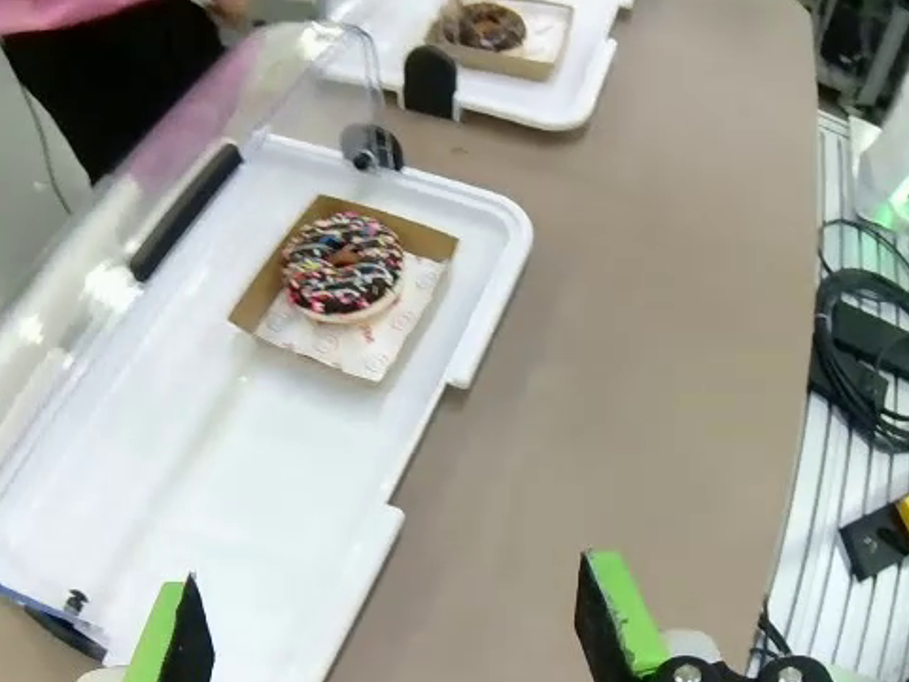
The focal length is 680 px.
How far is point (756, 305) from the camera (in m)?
0.515
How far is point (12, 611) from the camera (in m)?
0.430
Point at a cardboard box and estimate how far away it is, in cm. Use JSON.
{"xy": [533, 61], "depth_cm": 63.6}
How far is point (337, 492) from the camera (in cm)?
45.6
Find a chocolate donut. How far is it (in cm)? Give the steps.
Pixel: (344, 259)
Opposite edges: (284, 266), (401, 266)
Size in the image = 401 - 284 = 117 px
Physical size: about 8.9 cm
Depth = focal length * physical size / size in the image = 680 * 8.9 / 117 = 51.7 cm
